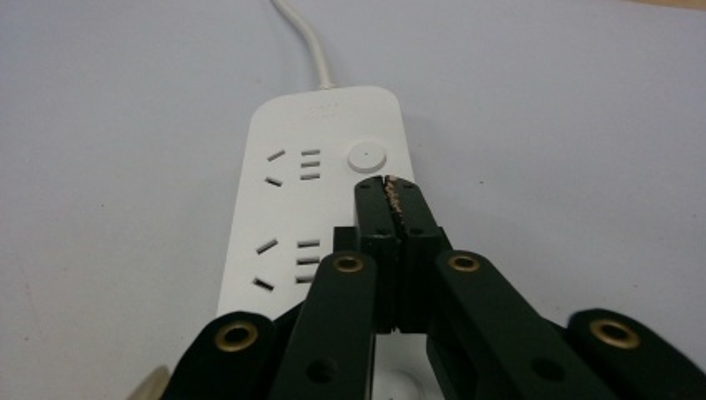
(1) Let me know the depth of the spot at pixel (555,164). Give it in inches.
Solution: 6.5
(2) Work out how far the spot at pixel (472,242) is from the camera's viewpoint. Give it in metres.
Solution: 0.147
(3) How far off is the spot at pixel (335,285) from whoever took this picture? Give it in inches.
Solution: 2.6
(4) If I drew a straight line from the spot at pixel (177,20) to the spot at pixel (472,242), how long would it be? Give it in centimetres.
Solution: 30.7
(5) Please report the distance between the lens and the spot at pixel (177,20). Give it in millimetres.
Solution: 308
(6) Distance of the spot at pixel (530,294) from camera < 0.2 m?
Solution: yep
